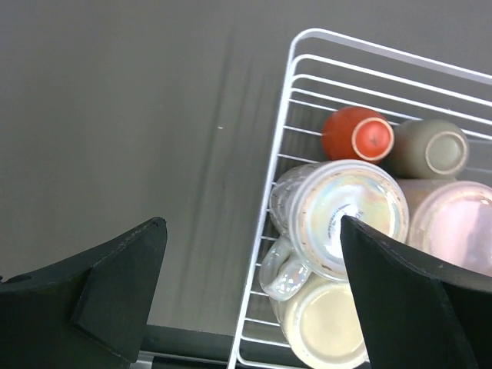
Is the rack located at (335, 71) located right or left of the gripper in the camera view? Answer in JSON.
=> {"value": "right"}
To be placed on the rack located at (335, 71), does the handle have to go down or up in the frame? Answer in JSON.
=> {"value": "up"}
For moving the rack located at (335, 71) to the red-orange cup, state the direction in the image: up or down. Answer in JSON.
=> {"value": "down"}
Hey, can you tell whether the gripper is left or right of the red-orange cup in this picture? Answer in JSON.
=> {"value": "left"}
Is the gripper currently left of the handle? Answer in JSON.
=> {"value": true}
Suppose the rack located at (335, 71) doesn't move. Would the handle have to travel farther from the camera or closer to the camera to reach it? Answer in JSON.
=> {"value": "farther"}
